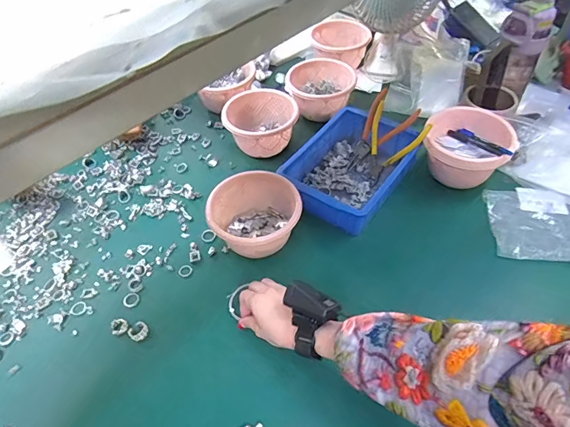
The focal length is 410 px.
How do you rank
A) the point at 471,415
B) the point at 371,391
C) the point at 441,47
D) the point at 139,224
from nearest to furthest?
the point at 471,415 → the point at 371,391 → the point at 139,224 → the point at 441,47

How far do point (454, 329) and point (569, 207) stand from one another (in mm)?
510

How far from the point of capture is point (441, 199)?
774mm

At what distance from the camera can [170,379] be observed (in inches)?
22.19

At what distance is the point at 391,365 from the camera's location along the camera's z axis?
404mm

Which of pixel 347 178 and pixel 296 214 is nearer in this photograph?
pixel 296 214

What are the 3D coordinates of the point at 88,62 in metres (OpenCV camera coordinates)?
(-0.074, -0.057, 0.154)

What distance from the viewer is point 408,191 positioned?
2.558ft

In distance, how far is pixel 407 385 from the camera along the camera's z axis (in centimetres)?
38.8

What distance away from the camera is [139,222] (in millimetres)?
756

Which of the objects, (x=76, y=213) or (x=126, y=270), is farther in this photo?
(x=76, y=213)

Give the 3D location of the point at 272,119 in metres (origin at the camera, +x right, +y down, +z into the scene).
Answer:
(-0.028, -0.208, 0.896)

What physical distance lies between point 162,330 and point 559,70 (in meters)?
1.068

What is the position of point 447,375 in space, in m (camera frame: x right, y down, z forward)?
(0.144, 0.143, 0.359)

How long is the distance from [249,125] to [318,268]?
1.257 feet

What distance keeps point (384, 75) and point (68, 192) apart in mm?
799

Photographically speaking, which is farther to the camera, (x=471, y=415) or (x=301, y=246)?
(x=301, y=246)

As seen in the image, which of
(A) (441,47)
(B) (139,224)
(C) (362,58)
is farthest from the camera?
(C) (362,58)

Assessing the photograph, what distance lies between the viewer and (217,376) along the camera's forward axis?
561 millimetres

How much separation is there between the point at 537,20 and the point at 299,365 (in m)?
0.746

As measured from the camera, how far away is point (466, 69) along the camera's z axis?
0.946 metres

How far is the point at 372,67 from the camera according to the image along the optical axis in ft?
3.529

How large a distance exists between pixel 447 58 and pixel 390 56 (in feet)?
0.463
